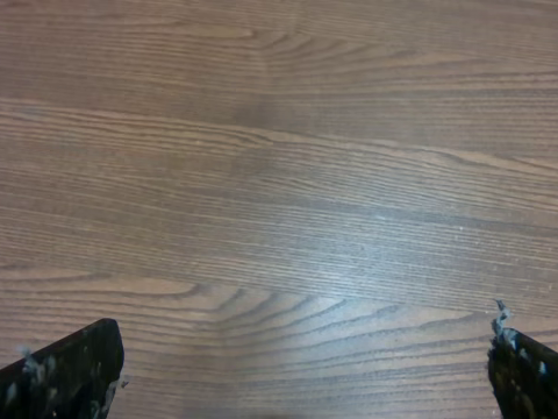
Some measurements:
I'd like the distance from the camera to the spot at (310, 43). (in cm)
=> about 42 centimeters
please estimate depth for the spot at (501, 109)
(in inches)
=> about 15 inches
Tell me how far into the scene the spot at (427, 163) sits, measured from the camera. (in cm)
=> about 37 centimeters
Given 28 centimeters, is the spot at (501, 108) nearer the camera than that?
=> no
